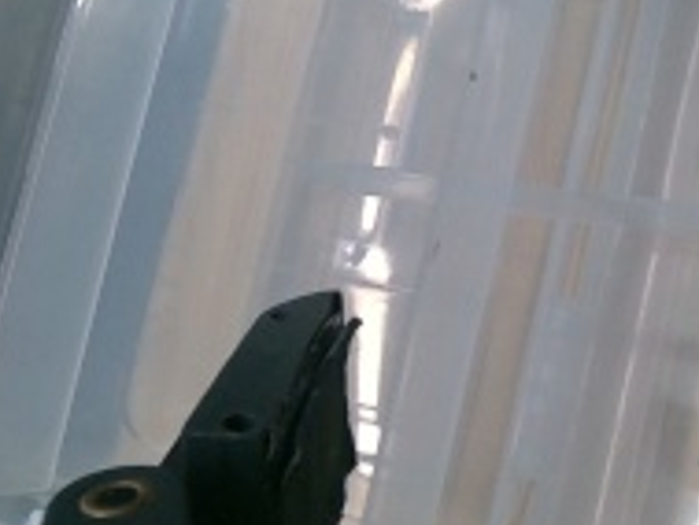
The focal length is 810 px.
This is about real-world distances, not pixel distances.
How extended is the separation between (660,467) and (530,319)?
0.259 feet

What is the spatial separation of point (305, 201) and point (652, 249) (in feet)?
0.582

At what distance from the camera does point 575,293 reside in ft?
1.050

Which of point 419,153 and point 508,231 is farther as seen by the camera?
point 419,153

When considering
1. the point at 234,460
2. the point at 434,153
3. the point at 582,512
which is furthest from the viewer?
the point at 434,153

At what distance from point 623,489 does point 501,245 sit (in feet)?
0.371

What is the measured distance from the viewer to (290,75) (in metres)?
0.433

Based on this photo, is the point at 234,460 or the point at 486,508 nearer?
the point at 234,460

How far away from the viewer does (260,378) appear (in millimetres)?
83

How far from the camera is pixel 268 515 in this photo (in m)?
0.073

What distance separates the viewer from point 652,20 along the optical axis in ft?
1.066

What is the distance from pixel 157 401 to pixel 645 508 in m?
0.261

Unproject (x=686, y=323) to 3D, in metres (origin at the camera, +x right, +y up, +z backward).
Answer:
(0.128, -0.023, -0.292)

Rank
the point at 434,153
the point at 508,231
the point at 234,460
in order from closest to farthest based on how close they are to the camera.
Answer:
the point at 234,460 < the point at 508,231 < the point at 434,153

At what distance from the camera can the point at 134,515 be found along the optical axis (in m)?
0.066

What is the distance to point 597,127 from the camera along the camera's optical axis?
32.9 cm

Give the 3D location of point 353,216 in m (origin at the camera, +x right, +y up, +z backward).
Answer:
(0.003, 0.022, -0.392)

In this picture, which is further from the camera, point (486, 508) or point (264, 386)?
point (486, 508)

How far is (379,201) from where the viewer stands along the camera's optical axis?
384mm

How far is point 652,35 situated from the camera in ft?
1.062

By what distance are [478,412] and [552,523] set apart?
0.178ft

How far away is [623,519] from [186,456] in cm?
26.1

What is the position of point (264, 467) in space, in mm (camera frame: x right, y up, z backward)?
(-7, -18, -72)
